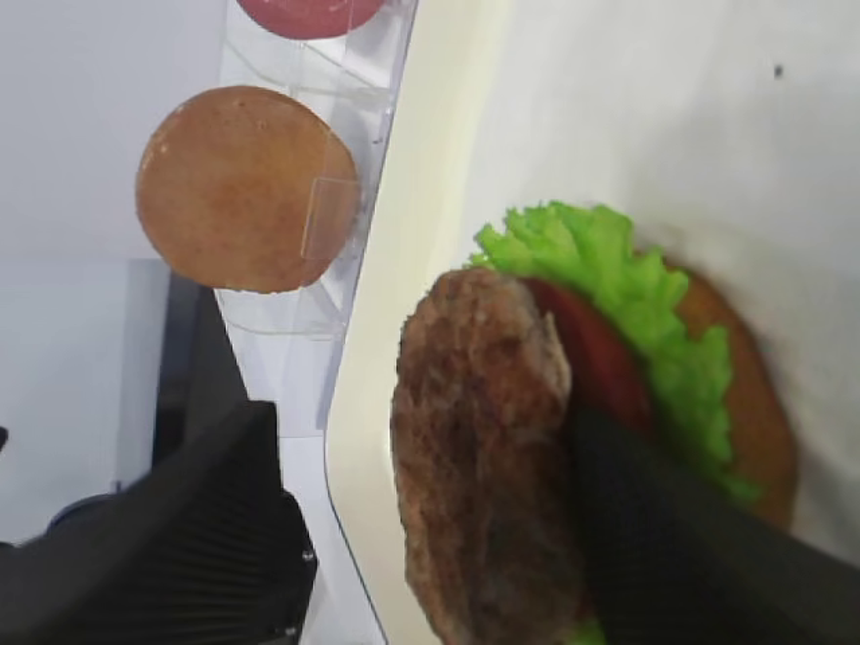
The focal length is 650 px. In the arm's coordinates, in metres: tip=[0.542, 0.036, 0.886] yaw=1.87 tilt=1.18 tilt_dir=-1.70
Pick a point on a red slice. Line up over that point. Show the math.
Red slice: pixel (598, 370)
Spot straight below the gripper: (487, 432)
Error right in the picture ≈ 0.011 m
Error up in the picture ≈ 0.012 m
Picture right, in the arm's axes = (cos(yaw), sin(yaw)) = (cos(1.87), sin(1.87)) = (-0.295, 0.956)
Picture up, in the arm's axes = (-sin(yaw), cos(yaw)) = (-0.956, -0.295)
Move = error right · picture right + error up · picture up = 0.011 · (-0.295, 0.956) + 0.012 · (-0.956, -0.295) = (-0.015, 0.007) m
New position = tip + move = (0.542, 0.036) + (-0.015, 0.007) = (0.527, 0.043) m
Distance to move = √((-0.015)² + 0.007²) = 0.017 m
Already lined up (within 0.02 m)? 0.017 < 0.02, so yes
